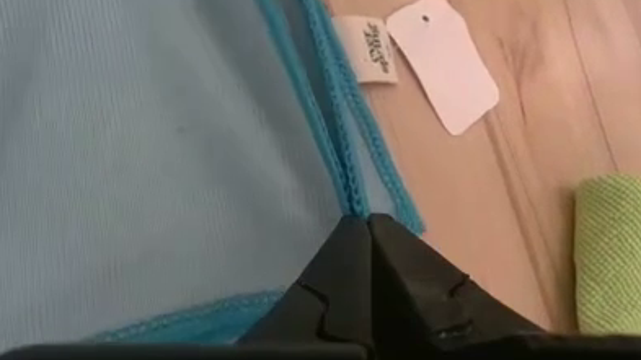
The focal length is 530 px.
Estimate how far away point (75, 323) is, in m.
0.122
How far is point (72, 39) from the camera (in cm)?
13.7
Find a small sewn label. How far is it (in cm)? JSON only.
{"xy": [361, 30], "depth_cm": 18.3}
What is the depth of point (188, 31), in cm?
15.3
